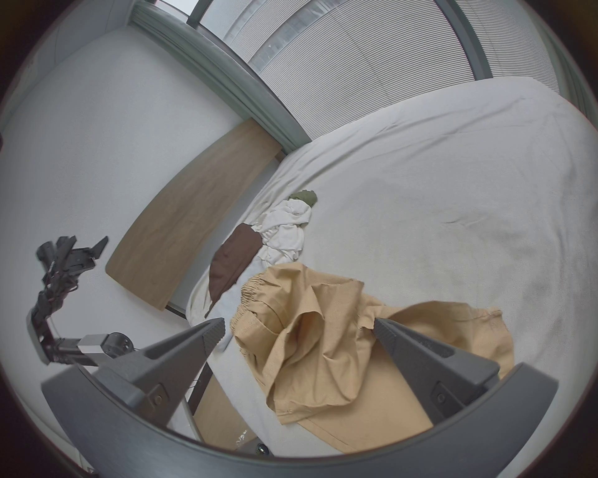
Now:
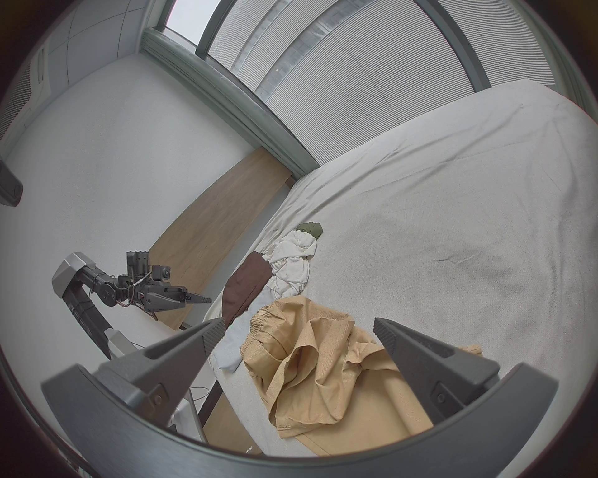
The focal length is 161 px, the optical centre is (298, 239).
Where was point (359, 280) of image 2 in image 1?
[361, 244]
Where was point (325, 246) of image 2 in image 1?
[320, 213]
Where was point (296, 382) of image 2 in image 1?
[296, 358]
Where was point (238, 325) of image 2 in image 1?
[226, 300]
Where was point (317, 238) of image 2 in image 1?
[311, 206]
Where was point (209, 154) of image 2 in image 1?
[195, 125]
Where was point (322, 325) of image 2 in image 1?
[323, 292]
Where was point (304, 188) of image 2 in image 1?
[295, 161]
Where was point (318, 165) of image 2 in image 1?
[310, 140]
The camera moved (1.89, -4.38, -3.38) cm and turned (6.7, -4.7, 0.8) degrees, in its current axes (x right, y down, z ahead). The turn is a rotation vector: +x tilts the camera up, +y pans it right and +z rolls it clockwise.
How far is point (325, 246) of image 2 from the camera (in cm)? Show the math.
Same point in image 1: (320, 213)
Lens distortion: small
Without the rotation = (320, 213) rotated by (-6.7, 4.7, -0.8) degrees = (333, 231)
Shift in y = 231 - 246 = -15 px
Pixels from centre = 231 - 239 = -8 px
Depth = (focal length · move down - pixels from centre · move ahead) / shift = (161 · (-4.38) - (-8) · (-3.38)) / (-15) = (-705.18 - 27.04) / (-15) = -732.22 / (-15) = 48.8 cm
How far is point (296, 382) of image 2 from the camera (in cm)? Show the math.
Same point in image 1: (296, 358)
Lens distortion: too large to triangulate
Depth ≈ 20.7 cm
